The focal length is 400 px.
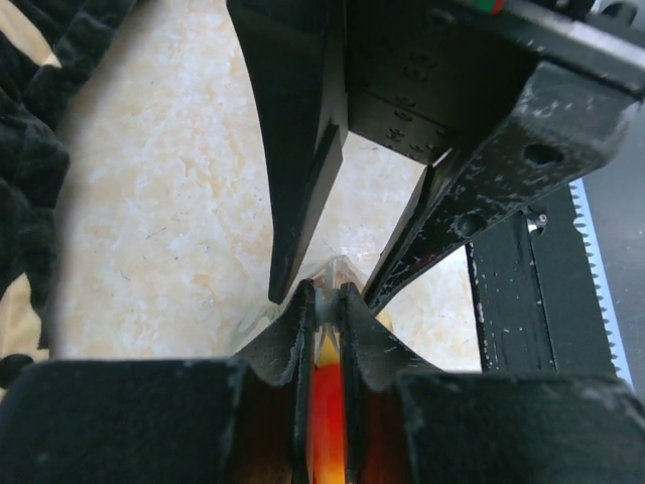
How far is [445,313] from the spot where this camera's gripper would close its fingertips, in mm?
270

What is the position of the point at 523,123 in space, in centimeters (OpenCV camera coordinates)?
(3.5, -2.2, 7.1)

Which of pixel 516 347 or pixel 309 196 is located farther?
pixel 516 347

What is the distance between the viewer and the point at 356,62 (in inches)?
3.73

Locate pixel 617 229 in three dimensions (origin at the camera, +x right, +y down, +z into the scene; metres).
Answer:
(0.296, -0.014, 0.398)

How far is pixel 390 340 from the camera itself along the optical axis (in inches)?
3.62

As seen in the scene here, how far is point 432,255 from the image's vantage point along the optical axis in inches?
4.65

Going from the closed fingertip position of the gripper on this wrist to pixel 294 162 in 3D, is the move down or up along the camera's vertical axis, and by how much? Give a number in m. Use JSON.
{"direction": "up", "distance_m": 0.042}

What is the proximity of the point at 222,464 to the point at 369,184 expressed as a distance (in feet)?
1.342

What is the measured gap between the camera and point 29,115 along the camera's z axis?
387 mm

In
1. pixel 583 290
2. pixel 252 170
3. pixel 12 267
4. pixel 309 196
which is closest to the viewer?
pixel 309 196

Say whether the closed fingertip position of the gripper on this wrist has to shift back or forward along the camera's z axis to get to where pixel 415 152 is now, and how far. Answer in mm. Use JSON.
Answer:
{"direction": "back", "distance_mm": 26}

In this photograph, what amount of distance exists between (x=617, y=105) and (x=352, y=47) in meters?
0.055

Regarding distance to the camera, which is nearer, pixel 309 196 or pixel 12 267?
pixel 309 196

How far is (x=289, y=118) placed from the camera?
0.327 ft

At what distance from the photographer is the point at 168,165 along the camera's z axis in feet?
1.489

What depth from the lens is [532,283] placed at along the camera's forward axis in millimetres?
388

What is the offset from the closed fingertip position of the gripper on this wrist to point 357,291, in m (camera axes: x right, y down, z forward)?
(0.009, -0.002, -0.015)

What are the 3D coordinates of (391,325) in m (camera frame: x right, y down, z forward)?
(0.063, 0.081, 0.386)

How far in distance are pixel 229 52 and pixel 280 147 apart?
1.509ft

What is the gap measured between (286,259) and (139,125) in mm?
422

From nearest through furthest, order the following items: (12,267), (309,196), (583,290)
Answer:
(309,196)
(12,267)
(583,290)

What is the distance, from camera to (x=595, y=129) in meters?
0.071

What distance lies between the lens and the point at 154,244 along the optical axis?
425 millimetres

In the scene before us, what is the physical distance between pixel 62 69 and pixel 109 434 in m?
0.504

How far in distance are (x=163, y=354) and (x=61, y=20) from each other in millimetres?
368

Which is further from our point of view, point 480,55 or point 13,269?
point 13,269
